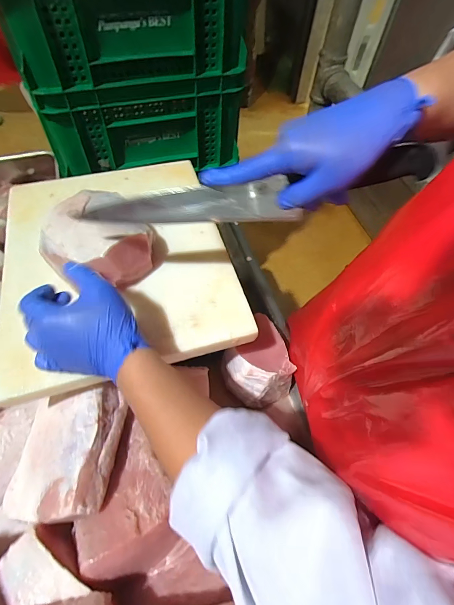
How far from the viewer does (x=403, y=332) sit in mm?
224

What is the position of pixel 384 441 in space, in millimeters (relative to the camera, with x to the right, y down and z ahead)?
(99, 88, 210)

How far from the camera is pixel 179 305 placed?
426 mm

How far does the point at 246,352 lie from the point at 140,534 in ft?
0.814

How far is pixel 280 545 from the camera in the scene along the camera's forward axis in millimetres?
210

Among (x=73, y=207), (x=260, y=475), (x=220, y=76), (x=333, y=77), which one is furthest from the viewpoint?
(x=333, y=77)

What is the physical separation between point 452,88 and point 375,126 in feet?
0.226

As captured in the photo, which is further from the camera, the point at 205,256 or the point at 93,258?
the point at 205,256

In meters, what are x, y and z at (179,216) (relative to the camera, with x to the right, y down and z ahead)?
(-0.050, -0.090, 0.350)

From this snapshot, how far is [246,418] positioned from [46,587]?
264mm

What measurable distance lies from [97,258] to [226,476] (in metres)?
0.283

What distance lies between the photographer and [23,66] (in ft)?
2.183

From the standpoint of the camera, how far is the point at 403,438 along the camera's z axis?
19.4 cm

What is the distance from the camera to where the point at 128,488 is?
390 mm

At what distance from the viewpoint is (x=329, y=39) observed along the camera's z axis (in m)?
1.526

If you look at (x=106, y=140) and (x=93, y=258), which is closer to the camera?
(x=93, y=258)

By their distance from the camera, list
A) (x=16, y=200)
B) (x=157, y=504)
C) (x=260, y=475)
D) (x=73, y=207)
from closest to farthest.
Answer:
(x=260, y=475), (x=157, y=504), (x=73, y=207), (x=16, y=200)

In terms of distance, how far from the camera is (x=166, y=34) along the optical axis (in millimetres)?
714

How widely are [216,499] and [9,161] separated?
4.209 feet

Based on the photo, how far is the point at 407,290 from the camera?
0.791 ft

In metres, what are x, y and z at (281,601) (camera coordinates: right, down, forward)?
(0.033, 0.179, 0.199)

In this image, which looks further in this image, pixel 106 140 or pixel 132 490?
pixel 106 140

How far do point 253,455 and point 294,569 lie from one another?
0.237ft
